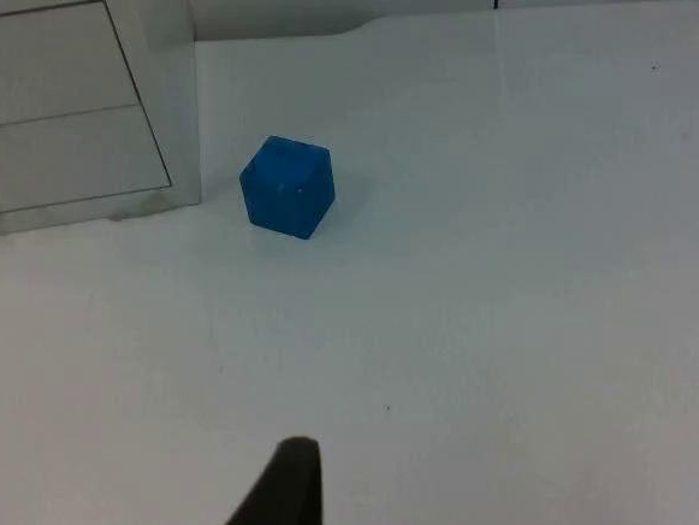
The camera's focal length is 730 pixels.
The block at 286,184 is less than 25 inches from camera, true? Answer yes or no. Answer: yes
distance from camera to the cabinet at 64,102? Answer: 19.1 inches
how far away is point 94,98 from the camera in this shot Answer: 19.1 inches
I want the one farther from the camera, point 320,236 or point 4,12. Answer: point 320,236
